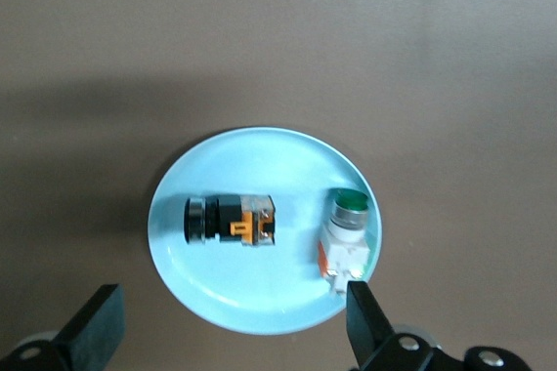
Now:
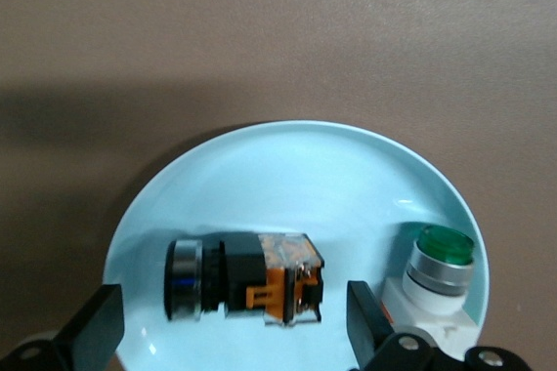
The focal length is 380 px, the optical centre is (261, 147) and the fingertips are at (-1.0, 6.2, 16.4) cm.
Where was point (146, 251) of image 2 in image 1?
[173, 204]
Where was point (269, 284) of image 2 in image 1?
[243, 221]
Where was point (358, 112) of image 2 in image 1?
[300, 120]
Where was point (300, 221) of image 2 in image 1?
[266, 186]
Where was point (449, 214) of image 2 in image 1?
[355, 181]
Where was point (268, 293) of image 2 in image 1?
[243, 227]
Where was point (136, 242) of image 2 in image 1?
[166, 199]
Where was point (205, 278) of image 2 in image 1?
[207, 218]
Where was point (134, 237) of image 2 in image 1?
[165, 196]
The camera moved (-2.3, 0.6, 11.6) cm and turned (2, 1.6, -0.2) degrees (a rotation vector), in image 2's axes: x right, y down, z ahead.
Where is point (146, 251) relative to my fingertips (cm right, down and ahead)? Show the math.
Same point in image 1: (173, 204)
Lens distortion: small
With the camera's turn undone = (173, 204) rotated by (-2, -1.6, 0.2) degrees = (161, 218)
Disparity in y = 218 - 251 = -33 px
Pixels from centre = 218 - 147 = 71 px
Depth = (focal length * move down - pixels from centre * move ahead) / disparity = (380 * 0.6 - 71 * 11.6) / (-33) = (228 - 823.6) / (-33) = -595.6 / (-33) = 18.0 cm
Right of the camera = (x - centre x) * depth / focal length = (146 - 261) * 18.0 / 380 = -5.4 cm
Down from the camera = (y - centre y) * depth / focal length = (251 - 147) * 18.0 / 380 = 4.9 cm
From the fingertips = (right, down, depth) - fingertips = (-5.4, 4.9, 18.0) - (-1.0, 6.2, 16.4) = (-4.4, -1.3, 1.6) cm
If I closed now, would that point be between the fingertips? no
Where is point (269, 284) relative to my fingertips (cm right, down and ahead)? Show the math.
Same point in image 1: (243, 221)
Lens distortion: small
With the camera's turn undone = (243, 221) rotated by (-2, -1.6, 0.2) degrees = (232, 235)
Disparity in y = 235 - 284 = -49 px
Pixels from centre = 235 - 147 = 88 px
Depth = (focal length * move down - pixels from centre * move ahead) / disparity = (380 * 0.6 - 88 * 11.6) / (-49) = (228 - 1020.8) / (-49) = -792.8 / (-49) = 16.2 cm
Right of the camera = (x - centre x) * depth / focal length = (269 - 261) * 16.2 / 380 = 0.3 cm
Down from the camera = (y - centre y) * depth / focal length = (284 - 147) * 16.2 / 380 = 5.8 cm
From the fingertips = (right, down, depth) - fingertips = (0.3, 5.8, 16.2) - (-1.0, 6.2, 16.4) = (1.3, -0.4, -0.2) cm
If I closed now, would that point be between the fingertips? yes
